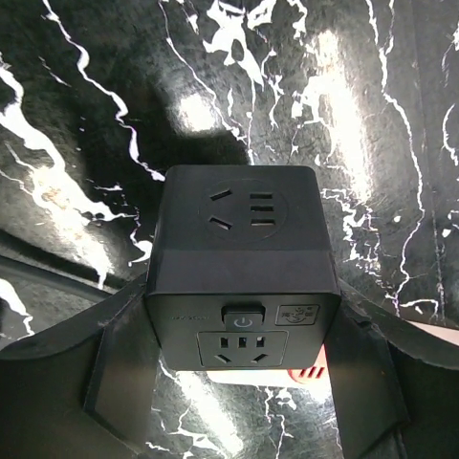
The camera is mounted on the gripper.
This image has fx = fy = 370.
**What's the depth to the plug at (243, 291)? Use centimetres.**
approximately 10.8cm

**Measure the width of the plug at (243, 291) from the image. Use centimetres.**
approximately 5.6cm

